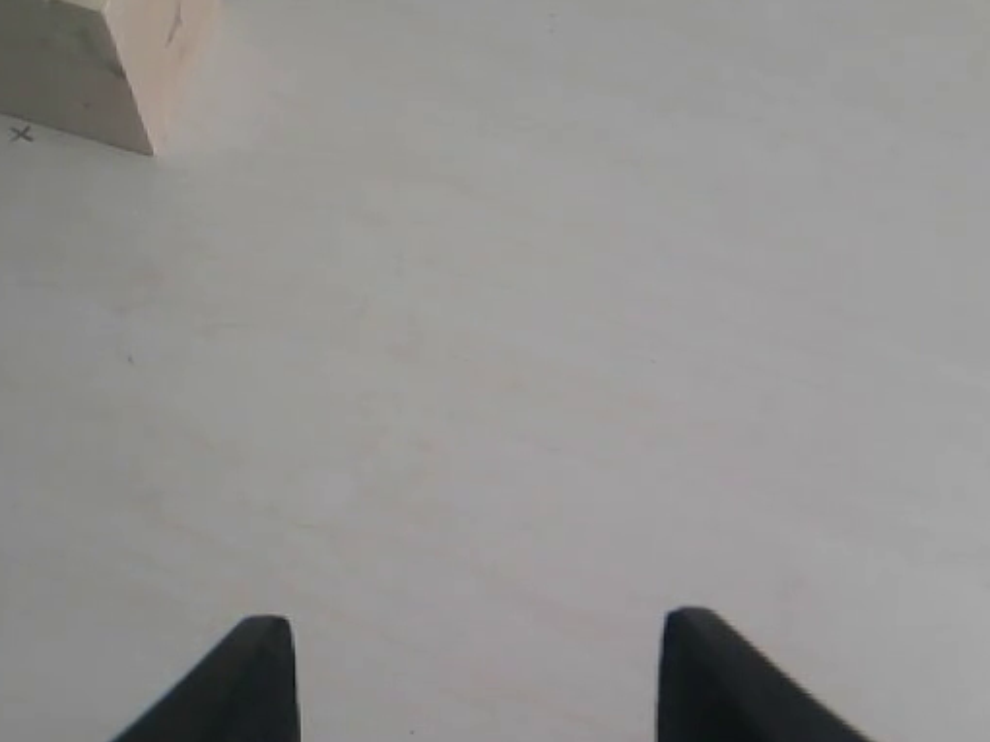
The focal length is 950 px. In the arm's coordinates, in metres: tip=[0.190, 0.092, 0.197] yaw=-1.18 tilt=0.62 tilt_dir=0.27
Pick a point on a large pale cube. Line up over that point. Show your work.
Large pale cube: at (84, 61)
Where the gripper would land: (403, 678)
Offset right in the picture ≈ -0.117 m
Offset up in the picture ≈ 0.204 m
Picture right, in the arm's axes = (cos(yaw), sin(yaw)) = (cos(-1.18), sin(-1.18)) = (0.381, -0.925)
Picture up, in the arm's axes = (-sin(yaw), cos(yaw)) = (0.925, 0.381)
Move = offset right × picture right + offset up × picture up = -0.117 × (0.381, -0.925) + 0.204 × (0.925, 0.381) = (0.144, 0.186) m
Goal = tip + move = (0.190, 0.092) + (0.144, 0.186) = (0.334, 0.278) m
Length of the move = √(0.144² + 0.186²) = 0.235 m
Lined up to begin with (within 0.02 m)? 0.235 ≥ 0.02, so no
